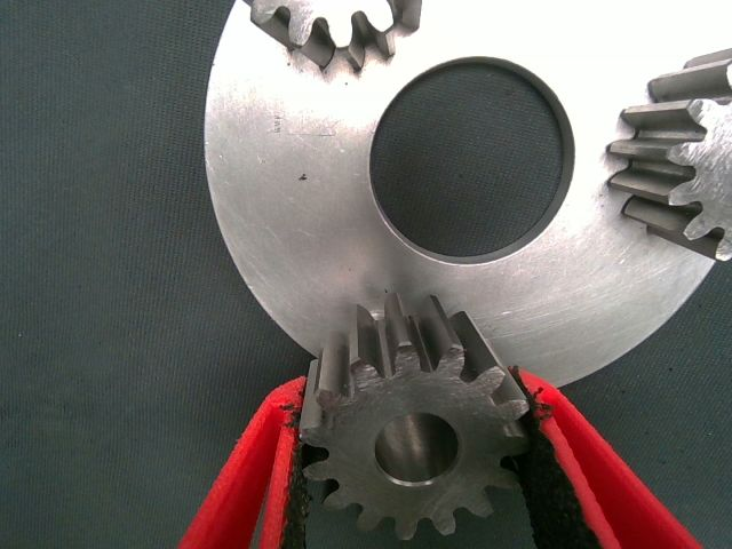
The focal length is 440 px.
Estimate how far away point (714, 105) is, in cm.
7.7
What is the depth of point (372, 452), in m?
0.078
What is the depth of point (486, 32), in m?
0.099
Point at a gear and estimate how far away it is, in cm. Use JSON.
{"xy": [413, 408], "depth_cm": 7.5}
